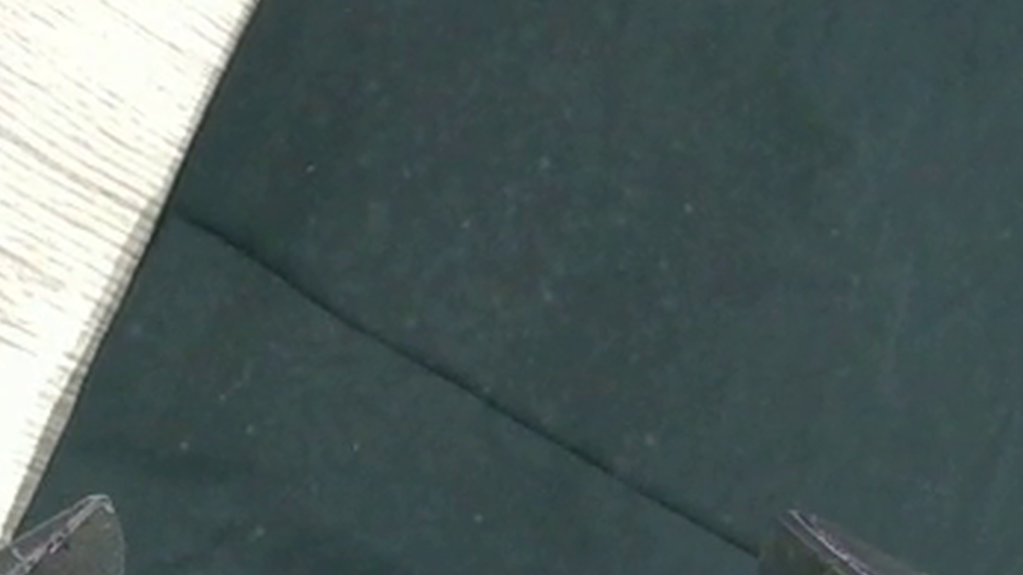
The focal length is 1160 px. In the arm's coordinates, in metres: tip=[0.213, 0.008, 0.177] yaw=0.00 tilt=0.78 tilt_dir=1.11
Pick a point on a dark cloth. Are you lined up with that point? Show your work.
Dark cloth: pixel (706, 148)
Going straight down, the gripper lands at: (198, 331)
Gap right in the picture ≈ 0.152 m
Gap up in the picture ≈ 0.045 m
Picture right, in the arm's axes = (cos(yaw), sin(yaw)) = (cos(0.00), sin(0.00)) = (1.000, 0.000)
Picture up, in the arm's axes = (-sin(yaw), cos(yaw)) = (0.000, 1.000)
Move = gap right × picture right + gap up × picture up = 0.152 × (1.000, 0.000) + 0.045 × (0.000, 1.000) = (0.152, 0.045) m
New position = tip + move = (0.213, 0.008) + (0.152, 0.045) = (0.365, 0.053) m
Length of the move = √(0.152² + 0.045²) = 0.159 m
Lined up (within 0.02 m)? 0.159 ≥ 0.02, so no
